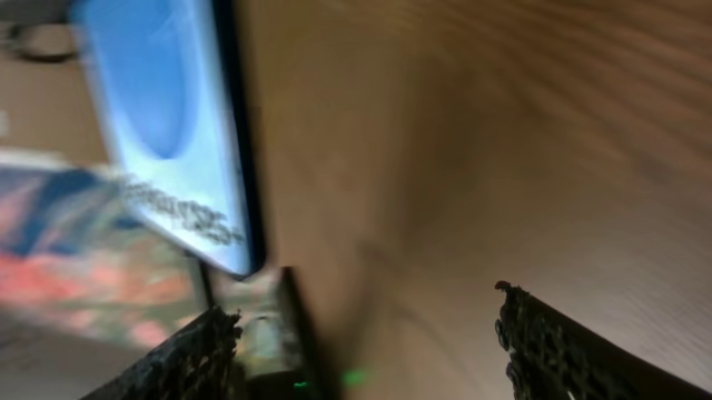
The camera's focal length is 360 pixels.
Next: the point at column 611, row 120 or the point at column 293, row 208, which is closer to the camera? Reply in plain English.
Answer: Between the point at column 611, row 120 and the point at column 293, row 208, the lens is nearest to the point at column 611, row 120.
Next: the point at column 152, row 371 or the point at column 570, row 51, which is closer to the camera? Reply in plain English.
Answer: Between the point at column 152, row 371 and the point at column 570, row 51, the lens is nearest to the point at column 152, row 371.
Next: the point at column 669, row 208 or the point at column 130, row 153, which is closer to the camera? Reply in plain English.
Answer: Between the point at column 669, row 208 and the point at column 130, row 153, the lens is nearest to the point at column 130, row 153.
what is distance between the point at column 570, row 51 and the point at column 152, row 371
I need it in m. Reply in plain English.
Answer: The 3D distance between the point at column 570, row 51 and the point at column 152, row 371 comes to 0.274 m.
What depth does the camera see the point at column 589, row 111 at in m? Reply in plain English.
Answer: Looking through the camera, the point at column 589, row 111 is about 0.217 m away.
